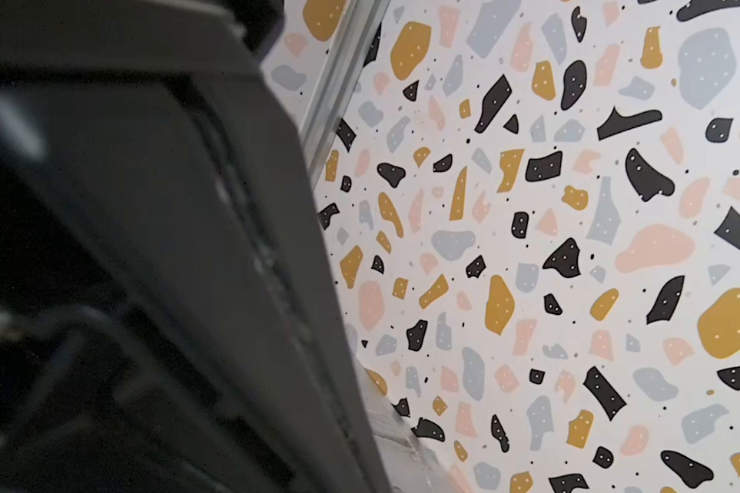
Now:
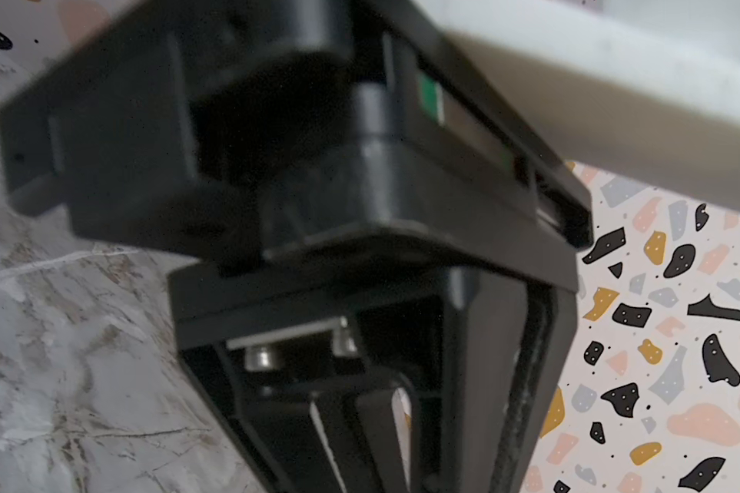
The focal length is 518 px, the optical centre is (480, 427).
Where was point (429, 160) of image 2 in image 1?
moved
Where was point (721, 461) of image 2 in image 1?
[681, 279]
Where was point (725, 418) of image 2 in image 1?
[671, 232]
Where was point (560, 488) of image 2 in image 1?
[536, 376]
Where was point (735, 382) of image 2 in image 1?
[670, 190]
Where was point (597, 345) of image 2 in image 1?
[521, 215]
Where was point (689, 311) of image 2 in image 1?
[600, 135]
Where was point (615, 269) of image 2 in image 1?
[512, 125]
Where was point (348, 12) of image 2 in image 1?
moved
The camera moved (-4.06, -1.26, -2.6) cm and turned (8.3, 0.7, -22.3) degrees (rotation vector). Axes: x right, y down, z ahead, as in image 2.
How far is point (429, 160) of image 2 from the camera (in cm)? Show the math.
Match in image 1: it moved, so can't triangulate
Estimated depth ≈ 6.3 cm
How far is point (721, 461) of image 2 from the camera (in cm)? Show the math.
Match in image 1: (681, 279)
Lens distortion: small, but non-square pixels can throw off triangulation
Estimated depth ≈ 53.5 cm
